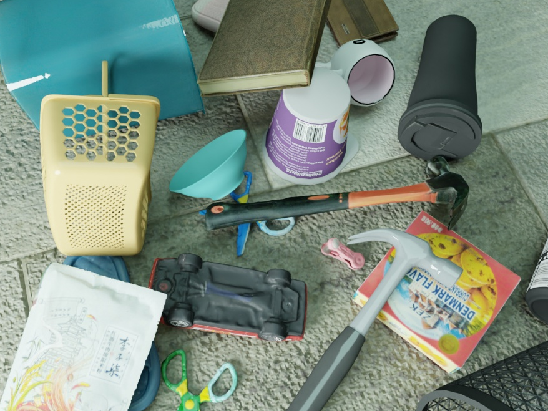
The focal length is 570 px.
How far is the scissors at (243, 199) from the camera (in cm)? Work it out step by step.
Opposite edges: (244, 172), (293, 227)
Actual size parallel to the image plane ≈ 9.6 cm
Size in pixels = √((293 − 244)² + (227 − 172)²) = 74 px
Distance = focal length × actual size ÷ size in pixels = 570 × 9.6 ÷ 74 = 73.9 cm
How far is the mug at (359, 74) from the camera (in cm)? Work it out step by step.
Opposite edges: (339, 47), (385, 96)
Actual size parallel to the image plane ≈ 9.5 cm
Size in pixels = √((385 − 339)² + (96 − 47)²) = 67 px
Distance = focal length × actual size ÷ size in pixels = 570 × 9.5 ÷ 67 = 80.8 cm
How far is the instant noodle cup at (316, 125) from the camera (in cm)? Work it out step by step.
Opposite edges: (316, 65), (316, 184)
Actual size parallel to the image plane ≈ 15.5 cm
Size in pixels = 184 − 65 = 119 px
Distance = focal length × actual size ÷ size in pixels = 570 × 15.5 ÷ 119 = 74.2 cm
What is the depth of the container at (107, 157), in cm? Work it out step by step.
Opposite edges: (105, 60), (105, 255)
Actual size parallel to the image plane ≈ 22.7 cm
Size in pixels = 255 − 60 = 195 px
Distance = focal length × actual size ÷ size in pixels = 570 × 22.7 ÷ 195 = 66.4 cm
